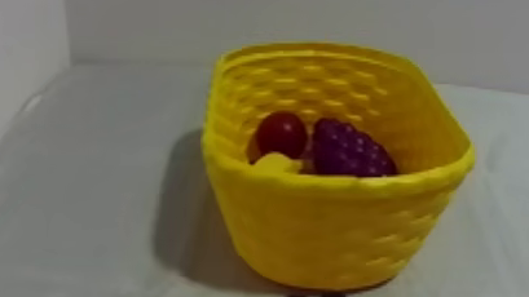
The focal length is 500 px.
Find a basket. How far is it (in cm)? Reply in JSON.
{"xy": [322, 211], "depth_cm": 30.5}
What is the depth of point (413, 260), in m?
0.412
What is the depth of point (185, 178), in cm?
46.8
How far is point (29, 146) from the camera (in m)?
0.511
